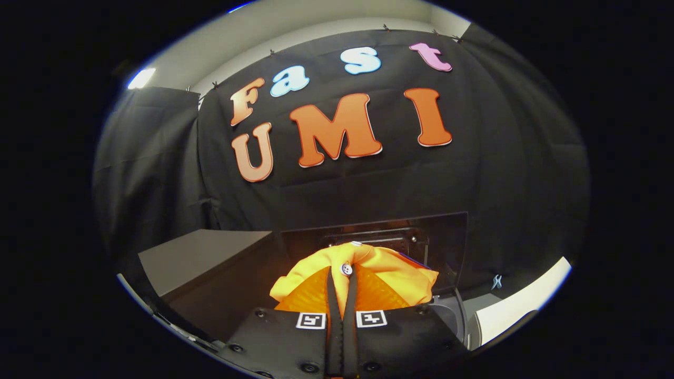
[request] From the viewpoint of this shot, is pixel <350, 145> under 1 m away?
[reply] yes
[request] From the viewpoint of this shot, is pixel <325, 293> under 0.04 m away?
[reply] no
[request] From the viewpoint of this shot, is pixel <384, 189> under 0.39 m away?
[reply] no
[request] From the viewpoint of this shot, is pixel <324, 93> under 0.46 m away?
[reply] no
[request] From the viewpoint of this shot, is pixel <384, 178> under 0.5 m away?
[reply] no
